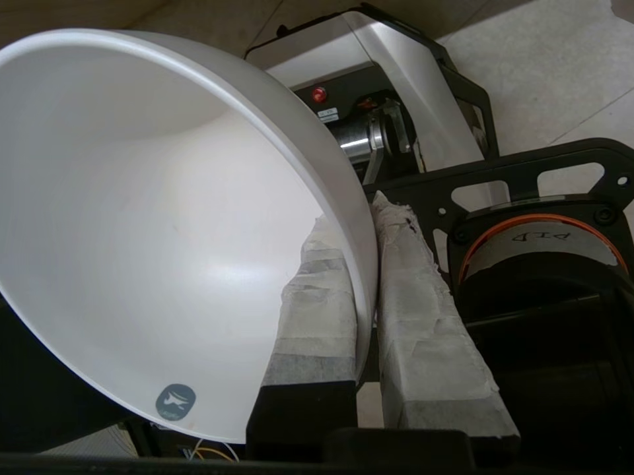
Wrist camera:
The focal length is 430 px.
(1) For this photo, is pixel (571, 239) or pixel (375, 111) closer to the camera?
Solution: It's pixel (571, 239).
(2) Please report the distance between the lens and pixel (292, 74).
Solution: Depth: 79.8 cm.
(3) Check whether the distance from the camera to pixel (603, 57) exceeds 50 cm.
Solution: yes
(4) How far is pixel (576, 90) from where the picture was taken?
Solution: Estimated at 88.2 cm.
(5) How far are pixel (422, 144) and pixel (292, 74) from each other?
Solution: Approximately 27.9 cm.
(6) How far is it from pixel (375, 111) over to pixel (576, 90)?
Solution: Approximately 44.5 cm.
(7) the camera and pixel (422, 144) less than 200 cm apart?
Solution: yes
